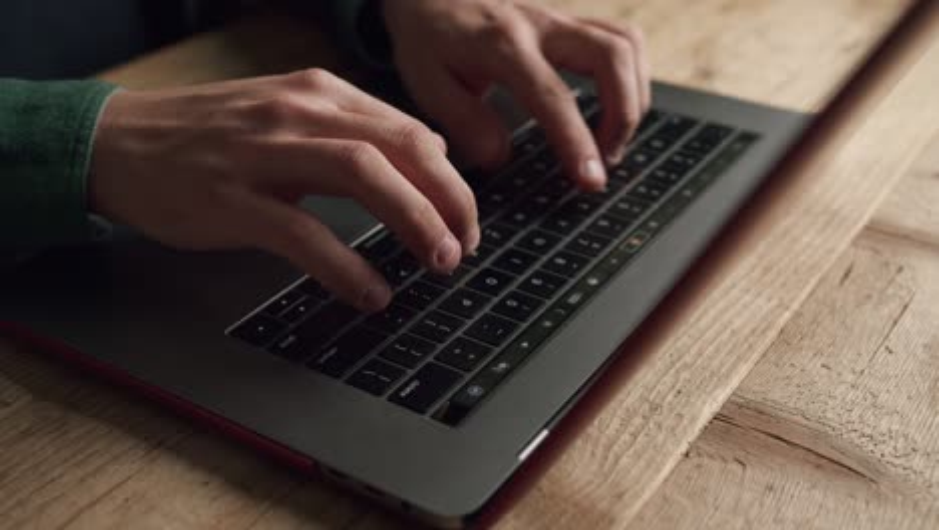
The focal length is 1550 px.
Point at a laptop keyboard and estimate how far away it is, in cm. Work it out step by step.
Pixel: (502, 274)
Edges: (318, 370), (751, 133)
Span in the image = √((751 − 318)² + (370 − 133)²) = 494 px
Actual span ≈ 21.0 cm
Depth = focal length × actual span ÷ span in the image = 1550 × 21.0 ÷ 494 = 65.9 cm
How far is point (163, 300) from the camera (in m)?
0.658
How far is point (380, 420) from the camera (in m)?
0.580
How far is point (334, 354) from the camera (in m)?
0.616
